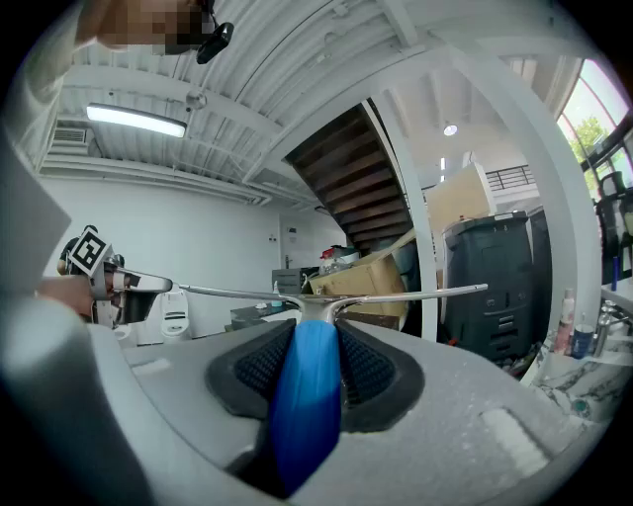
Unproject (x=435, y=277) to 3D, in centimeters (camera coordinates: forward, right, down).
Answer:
(71.6, 68.0, 16.9)

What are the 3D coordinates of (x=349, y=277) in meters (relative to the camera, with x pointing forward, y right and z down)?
(0.835, 0.187, 0.168)

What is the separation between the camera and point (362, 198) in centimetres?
222.5

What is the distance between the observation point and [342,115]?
1.386 m

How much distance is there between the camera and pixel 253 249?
280.0 centimetres

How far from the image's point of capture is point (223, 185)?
203.7cm

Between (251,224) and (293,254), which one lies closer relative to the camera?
(251,224)

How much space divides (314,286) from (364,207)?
1799 mm

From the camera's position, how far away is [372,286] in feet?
2.440

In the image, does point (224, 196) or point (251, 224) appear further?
point (251, 224)

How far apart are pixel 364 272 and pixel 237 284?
2.444 metres

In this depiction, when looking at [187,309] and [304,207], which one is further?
[304,207]

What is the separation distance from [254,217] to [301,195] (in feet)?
3.470

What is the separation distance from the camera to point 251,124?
1272 mm

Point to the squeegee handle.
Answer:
[309, 395]

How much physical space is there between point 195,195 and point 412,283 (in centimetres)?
349.9

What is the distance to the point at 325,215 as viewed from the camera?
4.274 meters

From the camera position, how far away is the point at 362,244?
119.96 inches
